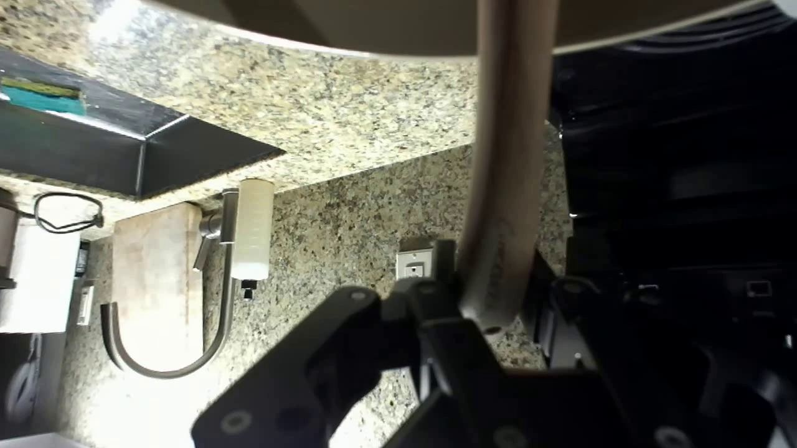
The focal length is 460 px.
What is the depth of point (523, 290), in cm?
14.4
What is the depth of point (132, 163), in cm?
102.8
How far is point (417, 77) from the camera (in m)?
0.48
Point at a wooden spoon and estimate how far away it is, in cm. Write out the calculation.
Location: (514, 143)
Endpoints: (473, 162), (541, 167)
Size in the image = √((541 − 473)² + (167 − 162)²) = 68 px
Actual size ≈ 2.0 cm
Distance from the camera = focal length × actual size / size in the image = 460 × 2.0 / 68 = 13.5 cm
